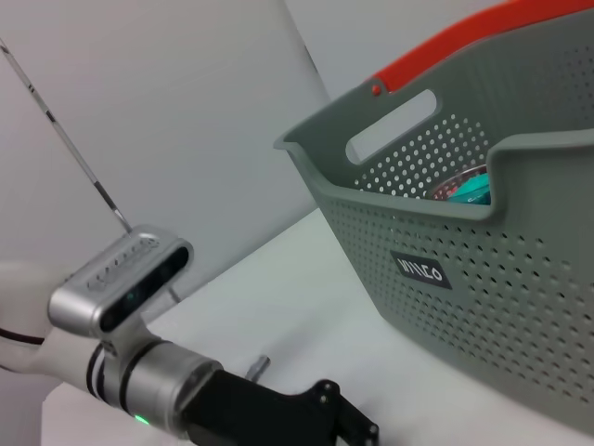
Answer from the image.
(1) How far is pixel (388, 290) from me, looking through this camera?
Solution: 443 mm
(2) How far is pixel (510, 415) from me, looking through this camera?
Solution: 364 mm
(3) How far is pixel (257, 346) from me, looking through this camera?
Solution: 614 mm
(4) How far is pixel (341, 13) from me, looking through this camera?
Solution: 810 mm
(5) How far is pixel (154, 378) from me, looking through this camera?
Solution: 389 mm
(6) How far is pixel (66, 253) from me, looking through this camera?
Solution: 813 mm
